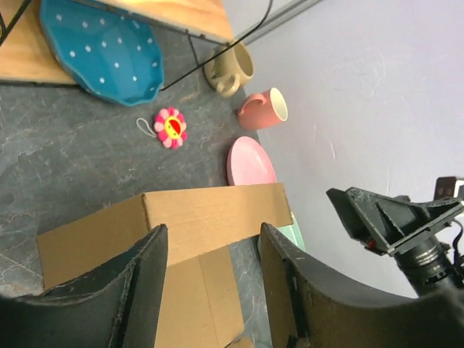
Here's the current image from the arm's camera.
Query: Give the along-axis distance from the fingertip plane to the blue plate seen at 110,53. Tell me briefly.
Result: 14.2 in forward.
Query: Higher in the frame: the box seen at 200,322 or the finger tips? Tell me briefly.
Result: In the frame, the finger tips appear higher than the box seen at 200,322.
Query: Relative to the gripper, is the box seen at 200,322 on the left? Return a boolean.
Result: True
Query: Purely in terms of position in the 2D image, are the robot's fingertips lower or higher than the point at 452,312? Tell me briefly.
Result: The robot's fingertips are higher in the 2D image.
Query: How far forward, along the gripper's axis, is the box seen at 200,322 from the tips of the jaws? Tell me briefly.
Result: About 2.8 in.
